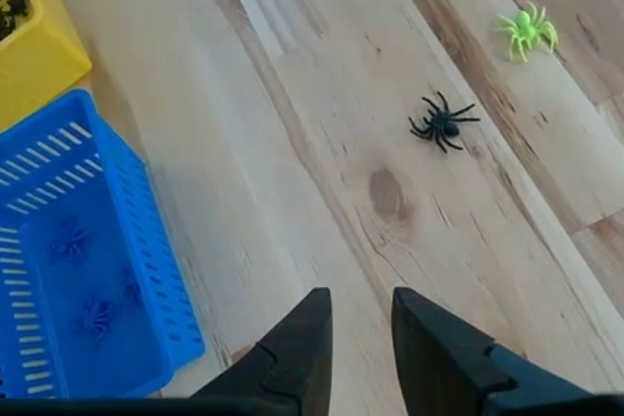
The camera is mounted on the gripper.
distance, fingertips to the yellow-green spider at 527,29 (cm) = 19.6
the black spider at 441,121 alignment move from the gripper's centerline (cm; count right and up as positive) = [+5.0, +2.9]
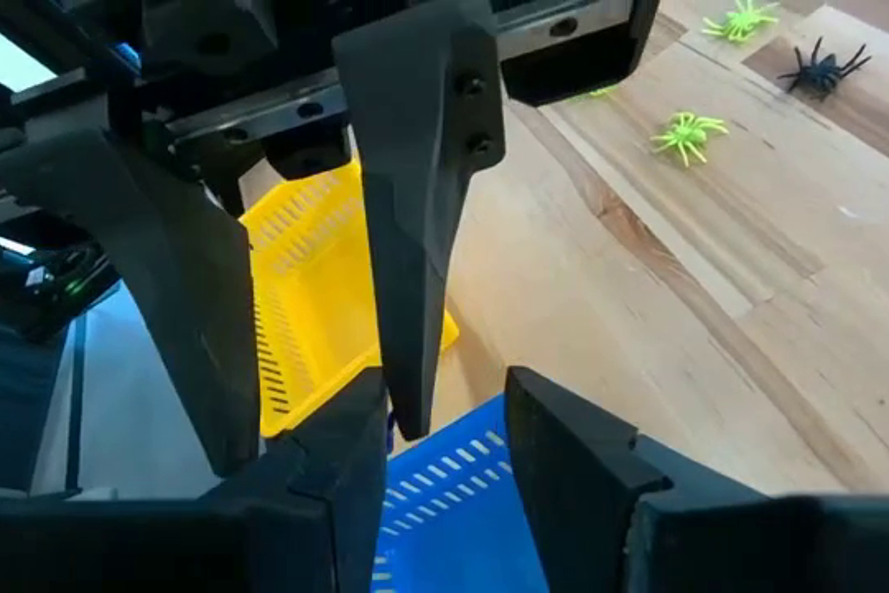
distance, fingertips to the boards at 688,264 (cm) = 18.6
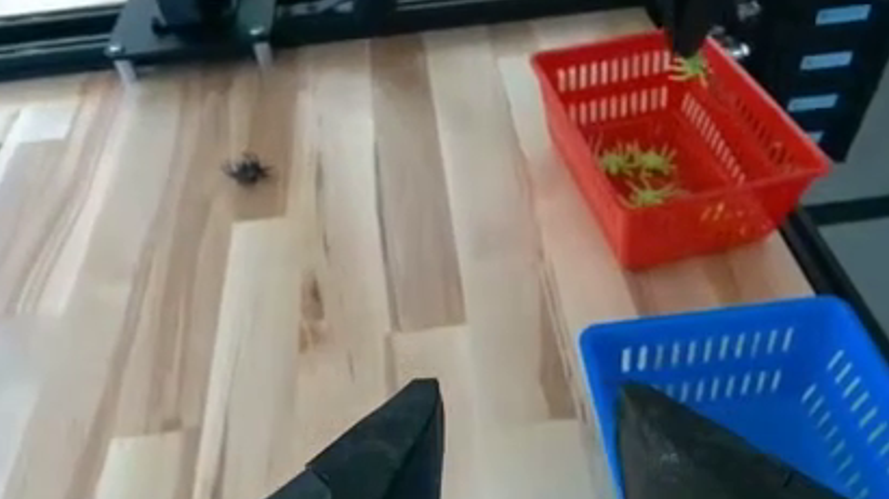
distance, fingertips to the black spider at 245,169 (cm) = 39.8
